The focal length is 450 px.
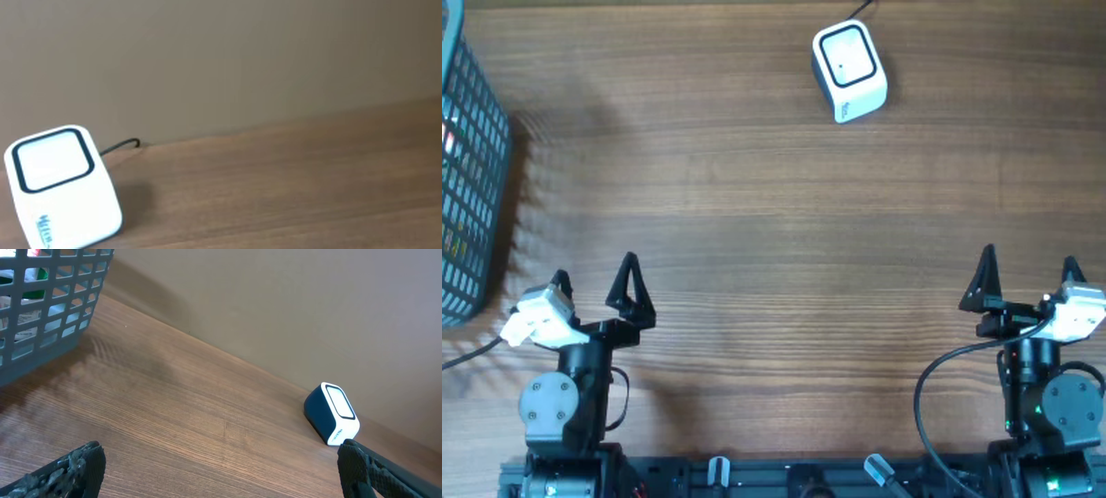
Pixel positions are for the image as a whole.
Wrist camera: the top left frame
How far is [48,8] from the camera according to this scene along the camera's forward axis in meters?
0.575

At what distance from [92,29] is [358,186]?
386mm

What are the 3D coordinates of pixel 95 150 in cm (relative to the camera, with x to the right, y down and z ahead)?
(-13.4, 2.7, 48.6)

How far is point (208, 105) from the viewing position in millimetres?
637

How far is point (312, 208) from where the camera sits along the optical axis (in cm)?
44.3

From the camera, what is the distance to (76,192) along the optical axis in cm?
44.0

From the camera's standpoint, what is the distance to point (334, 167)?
1.673 feet

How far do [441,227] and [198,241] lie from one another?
0.737ft

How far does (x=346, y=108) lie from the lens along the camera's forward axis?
0.649 m

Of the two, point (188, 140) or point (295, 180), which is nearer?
point (295, 180)

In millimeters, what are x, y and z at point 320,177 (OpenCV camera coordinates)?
(114, 60, 495)

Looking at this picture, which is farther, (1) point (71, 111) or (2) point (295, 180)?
(1) point (71, 111)

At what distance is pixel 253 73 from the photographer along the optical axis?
62.0cm

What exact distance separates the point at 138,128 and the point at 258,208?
25.6 centimetres

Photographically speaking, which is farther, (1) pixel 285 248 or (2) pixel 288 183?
(2) pixel 288 183

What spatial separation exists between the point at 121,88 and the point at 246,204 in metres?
0.260

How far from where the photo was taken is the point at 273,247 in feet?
1.313
